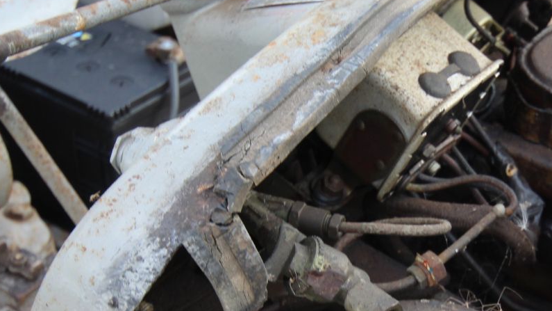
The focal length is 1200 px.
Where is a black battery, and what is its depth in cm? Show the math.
Position in the image: (88, 103)
Opposite edges: (16, 178), (155, 34)
Size in pixels = sqrt((155 - 16)**2 + (178 - 34)**2) = 200 px
Physical size ~ 16.1 cm
Distance from the camera = focal length * physical size / size in pixels = 1200 * 16.1 / 200 = 96.6 cm
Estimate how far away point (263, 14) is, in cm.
75.9
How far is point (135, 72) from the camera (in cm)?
97.7
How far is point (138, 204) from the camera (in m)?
0.593
